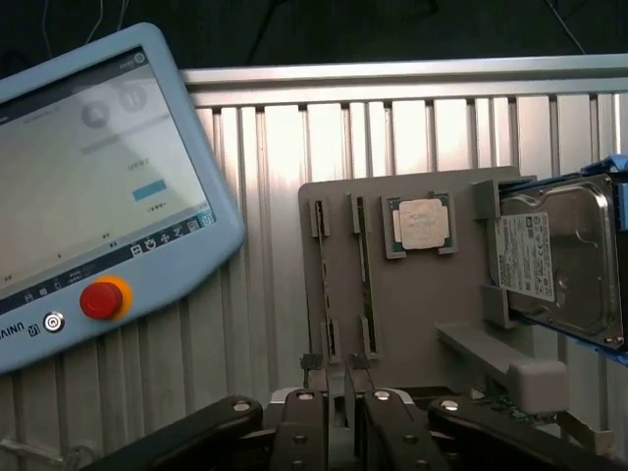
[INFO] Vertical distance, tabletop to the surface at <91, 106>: 3.5 cm
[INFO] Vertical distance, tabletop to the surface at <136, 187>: 3.6 cm
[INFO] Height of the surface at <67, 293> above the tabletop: 4.2 cm
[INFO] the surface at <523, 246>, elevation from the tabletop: 6.8 cm
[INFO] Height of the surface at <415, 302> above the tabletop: 0.0 cm
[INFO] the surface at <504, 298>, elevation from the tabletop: 3.8 cm
